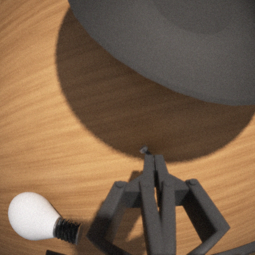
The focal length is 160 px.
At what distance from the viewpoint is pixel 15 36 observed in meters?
0.118

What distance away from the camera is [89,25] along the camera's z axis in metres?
0.066

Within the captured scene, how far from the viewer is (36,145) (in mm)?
143

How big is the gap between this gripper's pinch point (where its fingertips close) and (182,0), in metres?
0.140

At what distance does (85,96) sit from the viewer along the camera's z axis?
0.128 metres

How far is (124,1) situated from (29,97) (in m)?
0.121

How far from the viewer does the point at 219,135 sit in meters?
0.126

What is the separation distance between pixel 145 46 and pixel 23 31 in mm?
130

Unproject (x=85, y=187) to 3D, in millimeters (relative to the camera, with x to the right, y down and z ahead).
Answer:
(-44, 61, 149)

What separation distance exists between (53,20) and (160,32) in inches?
3.96

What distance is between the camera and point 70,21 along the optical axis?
11.3cm

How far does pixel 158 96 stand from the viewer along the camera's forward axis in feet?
0.404

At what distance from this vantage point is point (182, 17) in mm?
101

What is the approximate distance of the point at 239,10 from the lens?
0.091 metres

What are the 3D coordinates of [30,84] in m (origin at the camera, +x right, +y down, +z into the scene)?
(-0.094, -0.041, 0.129)

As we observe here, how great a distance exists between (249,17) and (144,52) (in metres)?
0.116

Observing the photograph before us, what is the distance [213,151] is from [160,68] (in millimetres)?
95

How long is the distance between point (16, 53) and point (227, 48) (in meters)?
0.200

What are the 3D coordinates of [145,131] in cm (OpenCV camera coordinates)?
(1.5, 0.4, 13.1)
